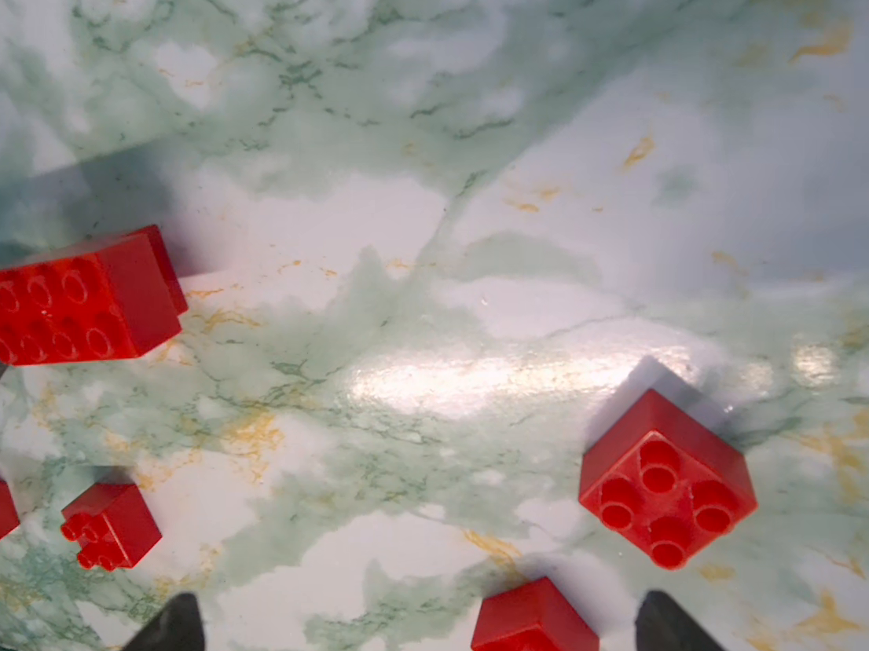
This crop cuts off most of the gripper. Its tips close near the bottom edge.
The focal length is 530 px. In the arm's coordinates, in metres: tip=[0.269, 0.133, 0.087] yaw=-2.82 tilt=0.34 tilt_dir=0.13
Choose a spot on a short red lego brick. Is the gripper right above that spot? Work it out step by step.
Short red lego brick: pixel (667, 488)
Where the gripper would land: (486, 400)
Offset right in the picture ≈ 0.049 m
Offset up in the picture ≈ -0.002 m
Picture right, in the arm's axes = (cos(yaw), sin(yaw)) = (cos(-2.82), sin(-2.82)) = (-0.949, -0.316)
Picture up, in the arm's axes = (-sin(yaw), cos(yaw)) = (0.316, -0.949)
Move = offset right · picture right + offset up · picture up = 0.049 · (-0.949, -0.316) + (-0.002) · (0.316, -0.949) = (-0.047, -0.014) m
New position = tip + move = (0.269, 0.133) + (-0.047, -0.014) = (0.222, 0.119) m
Distance to move = √((-0.047)² + (-0.014)²) = 0.049 m
Lined up (within 0.02 m)? 0.049 ≥ 0.02, so no
